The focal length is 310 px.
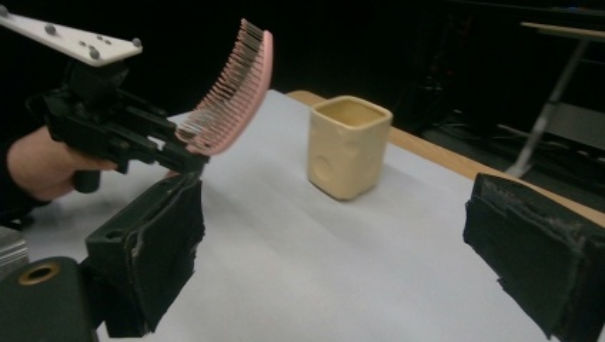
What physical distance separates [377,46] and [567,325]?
173.0 cm

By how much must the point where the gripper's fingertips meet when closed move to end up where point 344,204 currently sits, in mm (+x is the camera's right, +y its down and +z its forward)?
(46, 37, 288)

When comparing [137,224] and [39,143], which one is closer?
[137,224]

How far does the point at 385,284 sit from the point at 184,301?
0.190m

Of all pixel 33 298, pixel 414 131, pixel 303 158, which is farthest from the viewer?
pixel 414 131

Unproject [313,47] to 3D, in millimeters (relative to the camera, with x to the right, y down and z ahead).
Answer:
(53, -583, 1469)

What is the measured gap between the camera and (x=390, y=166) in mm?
480

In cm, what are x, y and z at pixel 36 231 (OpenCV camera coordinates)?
(-29.9, 6.9, 34.7)

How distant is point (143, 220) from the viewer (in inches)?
2.57

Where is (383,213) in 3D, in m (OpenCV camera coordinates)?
(0.102, 0.053, 0.389)

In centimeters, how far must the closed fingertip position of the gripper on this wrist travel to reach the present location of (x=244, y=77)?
17.1

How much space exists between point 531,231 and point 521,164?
1.776m

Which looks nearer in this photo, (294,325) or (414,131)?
(294,325)

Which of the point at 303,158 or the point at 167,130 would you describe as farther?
the point at 303,158

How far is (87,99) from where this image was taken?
26.0cm

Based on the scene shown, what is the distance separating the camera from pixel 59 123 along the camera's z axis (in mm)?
250

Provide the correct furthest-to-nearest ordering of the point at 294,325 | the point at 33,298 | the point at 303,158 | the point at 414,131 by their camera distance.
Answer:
the point at 414,131
the point at 303,158
the point at 294,325
the point at 33,298

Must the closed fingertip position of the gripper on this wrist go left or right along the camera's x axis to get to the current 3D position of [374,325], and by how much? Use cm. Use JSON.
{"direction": "right", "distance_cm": 5.4}

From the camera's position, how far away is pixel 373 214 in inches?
15.23

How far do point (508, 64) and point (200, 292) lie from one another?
1.750 meters

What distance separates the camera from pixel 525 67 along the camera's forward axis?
1.449 meters

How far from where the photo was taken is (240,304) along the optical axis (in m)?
0.281

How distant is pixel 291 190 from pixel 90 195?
0.261 meters

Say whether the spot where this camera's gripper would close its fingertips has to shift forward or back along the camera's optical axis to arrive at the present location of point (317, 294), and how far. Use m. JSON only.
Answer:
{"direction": "forward", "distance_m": 0.179}

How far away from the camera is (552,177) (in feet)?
5.104

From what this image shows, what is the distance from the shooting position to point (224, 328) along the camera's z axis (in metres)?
0.262

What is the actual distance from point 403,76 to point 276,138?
128.8 cm
